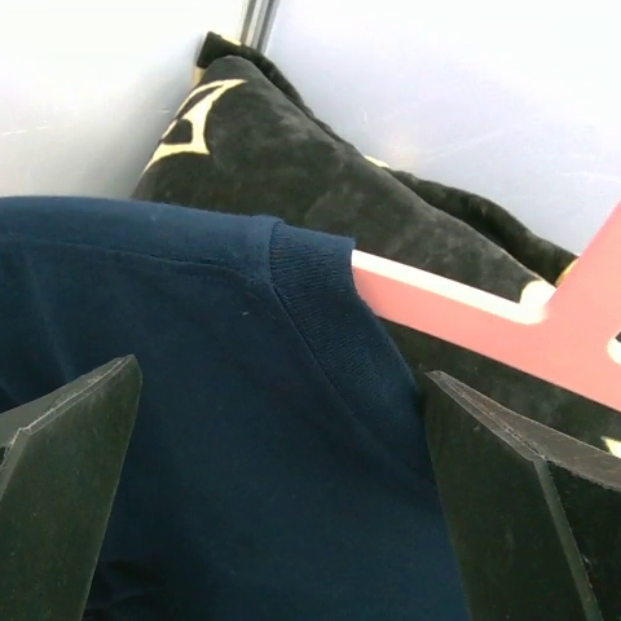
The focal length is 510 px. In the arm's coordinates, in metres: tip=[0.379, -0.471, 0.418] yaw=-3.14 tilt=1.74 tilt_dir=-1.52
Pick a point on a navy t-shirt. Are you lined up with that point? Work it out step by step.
Navy t-shirt: at (64, 296)
Where the gripper would land, going straight down: (278, 377)
Offset right in the image ≈ -0.072 m
Offset up in the image ≈ 0.031 m
Image right, in the arm's axes = (cos(yaw), sin(yaw)) = (cos(-3.14), sin(-3.14)) = (-1.000, -0.002)
Image up, in the arm's axes = (-sin(yaw), cos(yaw)) = (0.002, -1.000)
Move = offset right * image right + offset up * image up = -0.072 * (-1.000, -0.002) + 0.031 * (0.002, -1.000) = (0.072, -0.031) m
Goal = tip + move = (0.379, -0.471) + (0.072, -0.031) = (0.451, -0.502) m
Distance to move = sqrt(0.072^2 + (-0.031)^2) = 0.078 m
Lined up (within 0.02 m)? 0.078 >= 0.02, so no
